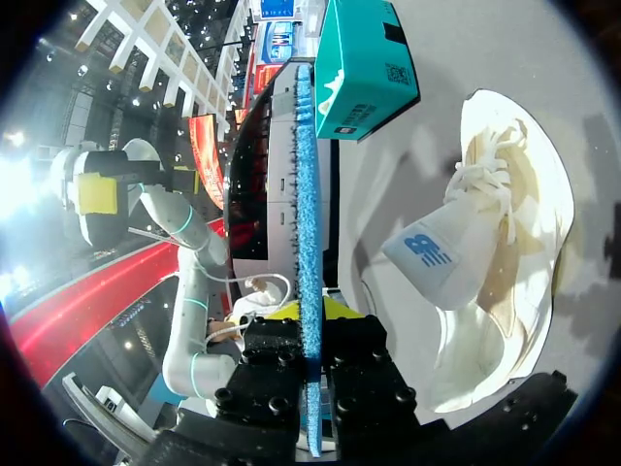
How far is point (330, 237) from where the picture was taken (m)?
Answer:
about 2.685 m
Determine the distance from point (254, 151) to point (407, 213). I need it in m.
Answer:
about 2.527 m
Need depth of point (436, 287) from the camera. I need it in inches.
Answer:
about 3.6 in
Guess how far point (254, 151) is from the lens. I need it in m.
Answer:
about 2.515 m
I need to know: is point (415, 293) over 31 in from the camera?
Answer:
no
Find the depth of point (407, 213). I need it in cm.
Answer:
about 36.8 cm
